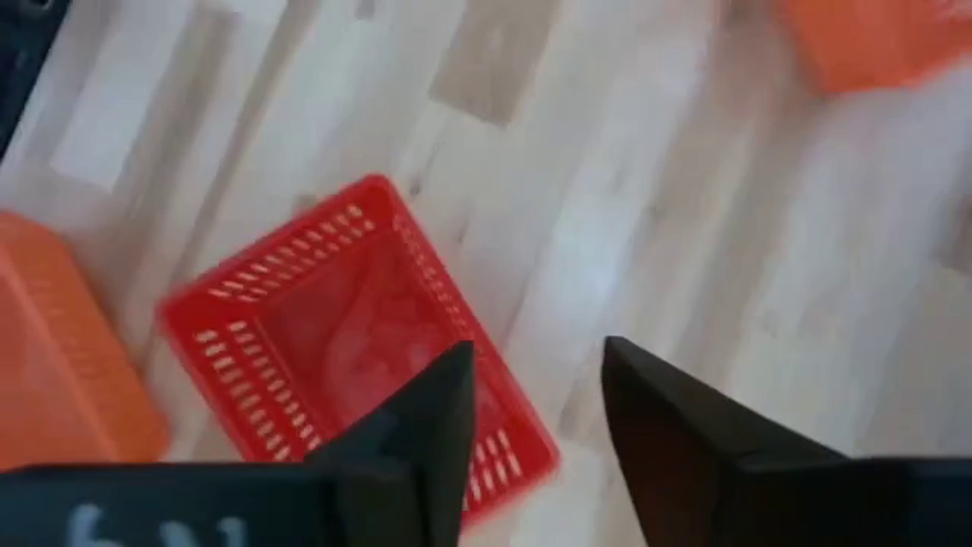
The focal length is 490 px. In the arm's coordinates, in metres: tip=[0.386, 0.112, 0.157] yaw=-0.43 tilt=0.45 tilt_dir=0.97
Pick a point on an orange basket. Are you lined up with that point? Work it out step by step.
Orange basket: pixel (85, 407)
Spot straight below the gripper: (482, 332)
Error right in the image: about -0.184 m
Error up in the image: about -0.034 m
Image right, in the arm's axes = (cos(yaw), sin(yaw)) = (cos(-0.43), sin(-0.43)) = (0.909, -0.417)
Image up, in the arm's axes = (-sin(yaw), cos(yaw)) = (0.417, 0.909)
Move = error right * image right + error up * image up = -0.184 * (0.909, -0.417) + (-0.034) * (0.417, 0.909) = (-0.181, 0.046) m
Target = tip + move = (0.386, 0.112) + (-0.181, 0.046) = (0.205, 0.158) m
Distance to move = sqrt((-0.181)^2 + 0.046^2) = 0.187 m
Lined up (within 0.02 m)? 0.187 >= 0.02, so no
